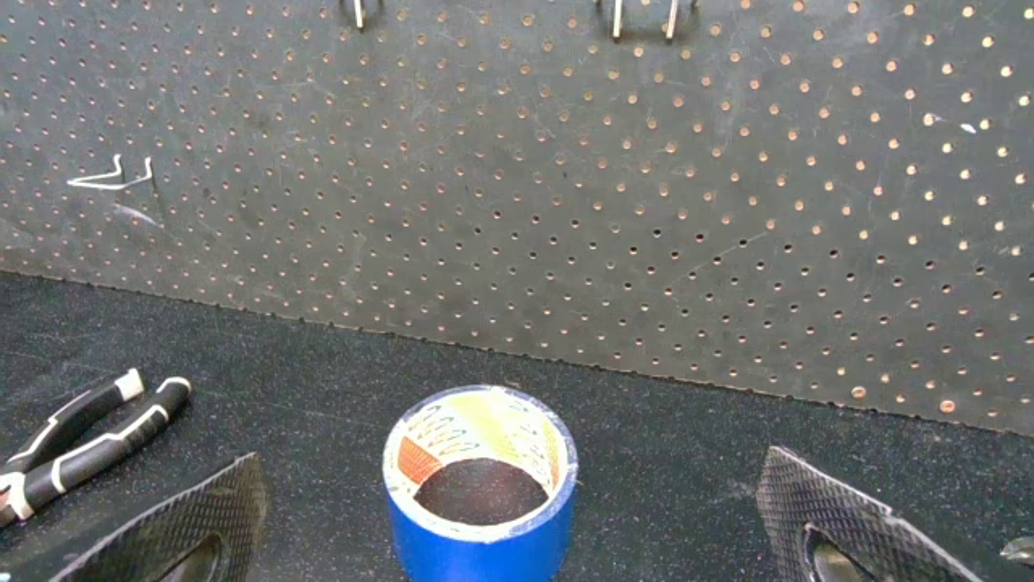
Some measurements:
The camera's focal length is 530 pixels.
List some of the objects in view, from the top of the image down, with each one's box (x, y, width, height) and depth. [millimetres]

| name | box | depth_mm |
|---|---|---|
| black pegboard | [0, 0, 1034, 433] | 300 |
| black handled pliers | [0, 369, 191, 160] | 271 |
| blue tape roll | [385, 385, 192, 197] | 287 |

